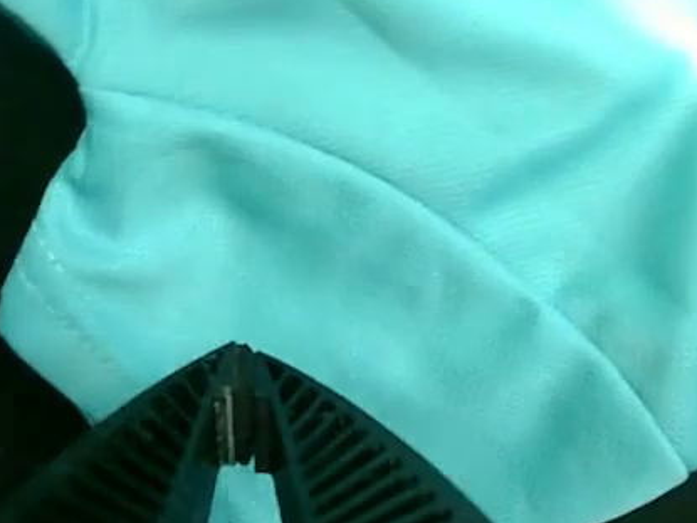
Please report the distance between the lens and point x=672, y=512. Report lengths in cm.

Roughly 18.2 centimeters from the viewpoint.

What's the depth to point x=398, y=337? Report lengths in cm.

Point x=398, y=337 sits about 15.6 centimeters away.

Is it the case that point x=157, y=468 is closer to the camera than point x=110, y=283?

Yes

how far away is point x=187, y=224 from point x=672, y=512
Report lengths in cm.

Best guess: 13.0 centimeters.

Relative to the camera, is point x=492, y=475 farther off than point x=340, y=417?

Yes

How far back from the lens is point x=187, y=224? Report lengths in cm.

Somewhere near 14.6 centimeters.

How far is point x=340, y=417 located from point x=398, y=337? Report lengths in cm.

roughly 4.6 centimeters

